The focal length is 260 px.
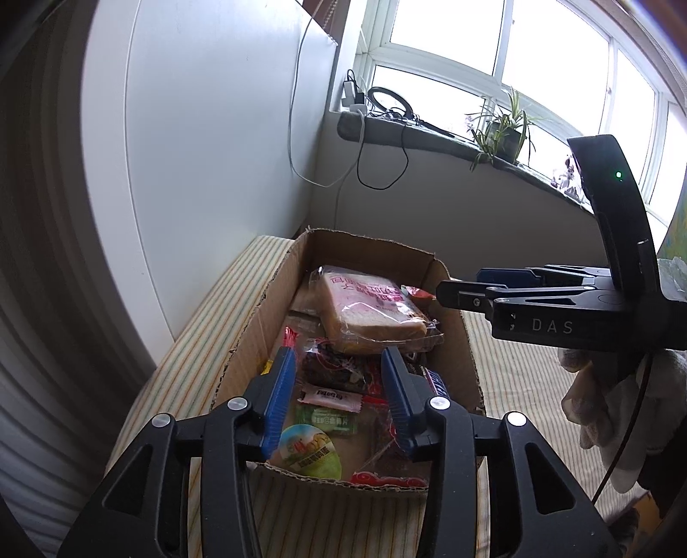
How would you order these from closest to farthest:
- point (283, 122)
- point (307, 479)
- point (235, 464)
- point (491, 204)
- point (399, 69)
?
point (235, 464), point (307, 479), point (283, 122), point (491, 204), point (399, 69)

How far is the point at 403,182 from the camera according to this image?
0.672 m

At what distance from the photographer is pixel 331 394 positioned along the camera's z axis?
19.9 centimetres

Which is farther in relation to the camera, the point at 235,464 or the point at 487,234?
the point at 487,234

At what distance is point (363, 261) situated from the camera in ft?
1.063

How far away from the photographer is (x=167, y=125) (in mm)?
143

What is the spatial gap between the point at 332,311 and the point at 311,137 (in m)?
0.506

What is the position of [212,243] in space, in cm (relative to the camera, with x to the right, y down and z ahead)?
(-14.6, -4.9, 27.8)

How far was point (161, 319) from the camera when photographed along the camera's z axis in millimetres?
198

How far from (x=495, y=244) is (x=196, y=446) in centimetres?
86.2

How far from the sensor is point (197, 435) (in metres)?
0.064

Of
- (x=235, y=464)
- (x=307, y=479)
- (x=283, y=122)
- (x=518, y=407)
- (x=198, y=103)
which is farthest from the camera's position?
(x=283, y=122)

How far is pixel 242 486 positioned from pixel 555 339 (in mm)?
127

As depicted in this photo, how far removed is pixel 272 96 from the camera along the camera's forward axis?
29.7 cm

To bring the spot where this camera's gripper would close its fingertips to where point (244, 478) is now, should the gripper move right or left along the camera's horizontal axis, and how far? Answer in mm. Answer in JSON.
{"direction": "left", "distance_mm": 24}

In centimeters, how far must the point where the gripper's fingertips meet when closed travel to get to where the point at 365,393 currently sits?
9.0

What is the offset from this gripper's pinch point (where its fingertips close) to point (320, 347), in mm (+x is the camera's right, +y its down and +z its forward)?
(-14, 15, 79)

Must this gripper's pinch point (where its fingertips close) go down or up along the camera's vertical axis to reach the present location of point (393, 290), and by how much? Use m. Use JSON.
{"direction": "up", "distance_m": 0.030}

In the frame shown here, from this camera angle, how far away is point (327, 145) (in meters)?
0.645

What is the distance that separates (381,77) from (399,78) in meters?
0.096

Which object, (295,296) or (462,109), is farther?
(462,109)

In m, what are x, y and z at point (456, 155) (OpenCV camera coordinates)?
(0.315, -0.350, 0.601)

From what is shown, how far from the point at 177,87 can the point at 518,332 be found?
0.273 meters

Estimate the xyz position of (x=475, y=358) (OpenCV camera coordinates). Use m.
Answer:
(0.159, 0.084, 0.270)

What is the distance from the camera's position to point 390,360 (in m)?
0.104

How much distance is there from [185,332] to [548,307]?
0.293 m

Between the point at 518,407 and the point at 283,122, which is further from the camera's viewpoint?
the point at 283,122
